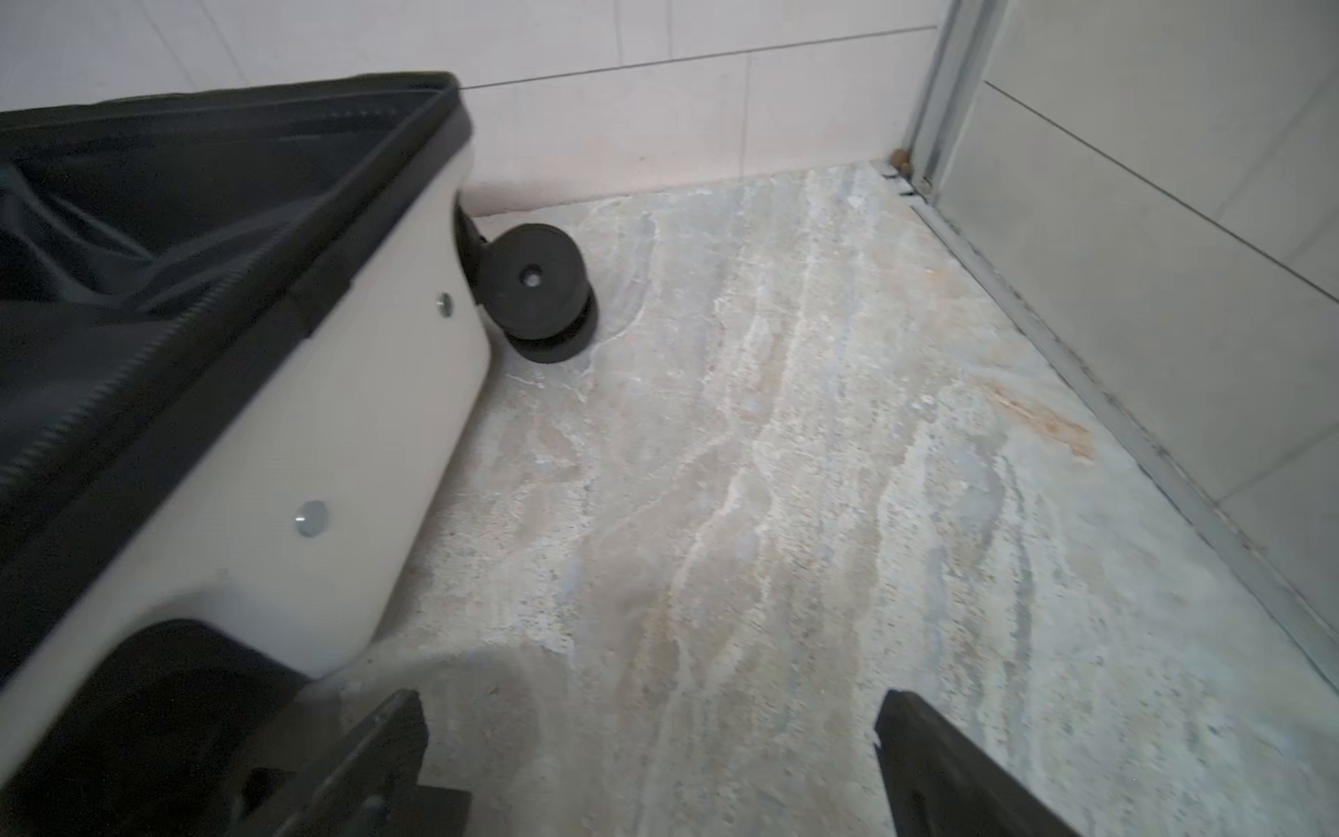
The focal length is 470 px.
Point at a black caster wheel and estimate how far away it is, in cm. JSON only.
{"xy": [532, 289], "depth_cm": 23.7}
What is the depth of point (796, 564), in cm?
18.9
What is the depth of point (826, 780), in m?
0.146
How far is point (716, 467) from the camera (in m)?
0.219
